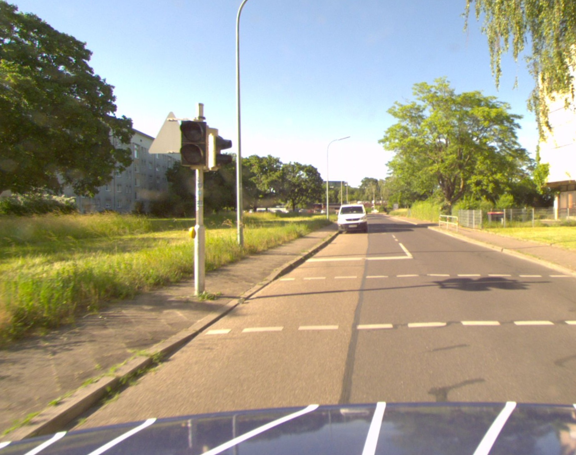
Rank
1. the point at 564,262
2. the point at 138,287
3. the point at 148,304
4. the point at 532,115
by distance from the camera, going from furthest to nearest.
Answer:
the point at 532,115
the point at 564,262
the point at 138,287
the point at 148,304

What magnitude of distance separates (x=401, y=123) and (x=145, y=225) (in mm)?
27791

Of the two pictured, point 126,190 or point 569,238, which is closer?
point 569,238

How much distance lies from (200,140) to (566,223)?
23943mm

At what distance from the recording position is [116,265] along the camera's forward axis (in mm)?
10128

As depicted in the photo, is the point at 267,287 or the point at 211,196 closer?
the point at 267,287

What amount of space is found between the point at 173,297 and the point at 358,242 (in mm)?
12004

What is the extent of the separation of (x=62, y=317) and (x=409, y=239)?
52.2 feet

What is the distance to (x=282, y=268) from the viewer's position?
429 inches

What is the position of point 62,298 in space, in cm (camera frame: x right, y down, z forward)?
(-314, 102, 668)

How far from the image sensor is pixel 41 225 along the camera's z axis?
61.4 ft

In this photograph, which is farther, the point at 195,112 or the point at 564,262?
the point at 564,262

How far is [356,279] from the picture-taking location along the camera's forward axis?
8.93m

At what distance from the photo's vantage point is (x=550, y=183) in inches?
991

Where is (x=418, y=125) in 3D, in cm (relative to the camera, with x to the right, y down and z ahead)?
(1465, -1142, 4034)

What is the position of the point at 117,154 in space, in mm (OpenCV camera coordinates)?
(-12396, -5701, 33639)

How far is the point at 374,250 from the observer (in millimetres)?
14706

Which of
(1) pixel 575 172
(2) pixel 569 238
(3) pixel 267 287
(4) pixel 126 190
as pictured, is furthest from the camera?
(4) pixel 126 190

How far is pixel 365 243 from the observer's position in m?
17.9

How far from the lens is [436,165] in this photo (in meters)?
33.2

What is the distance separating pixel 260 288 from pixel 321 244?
359 inches

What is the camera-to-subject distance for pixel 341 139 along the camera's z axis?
38.9 metres

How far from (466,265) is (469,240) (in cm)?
818
